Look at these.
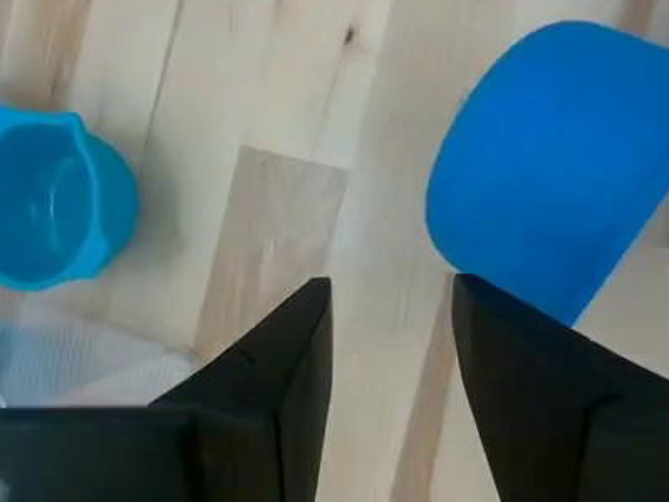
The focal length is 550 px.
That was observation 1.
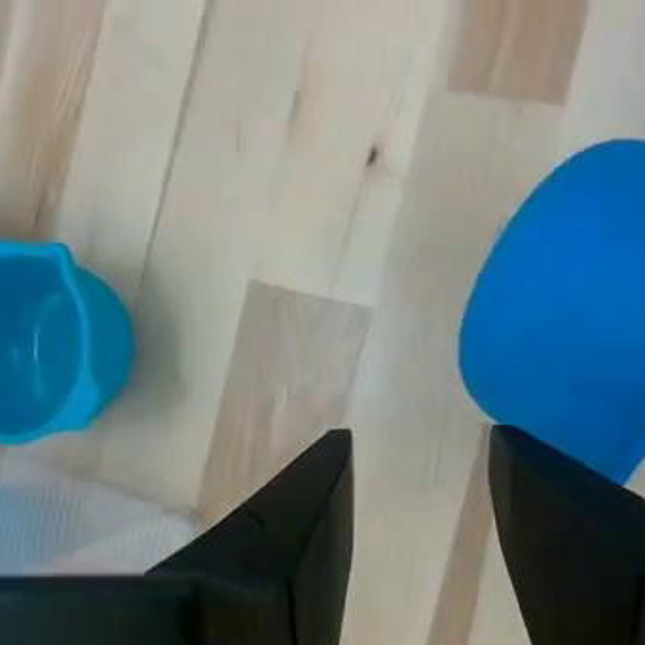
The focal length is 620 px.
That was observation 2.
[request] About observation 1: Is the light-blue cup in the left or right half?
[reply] left
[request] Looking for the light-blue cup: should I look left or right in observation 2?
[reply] left
